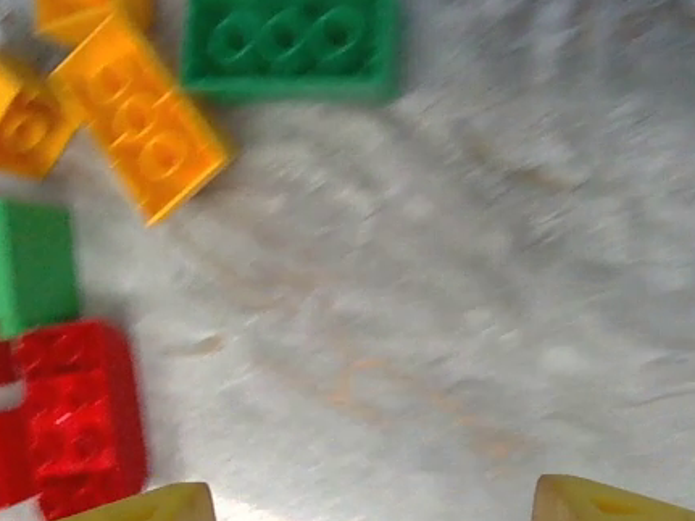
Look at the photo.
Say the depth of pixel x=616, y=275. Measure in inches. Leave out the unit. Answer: 6.9
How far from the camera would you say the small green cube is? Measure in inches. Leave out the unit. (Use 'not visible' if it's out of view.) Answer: 7.9
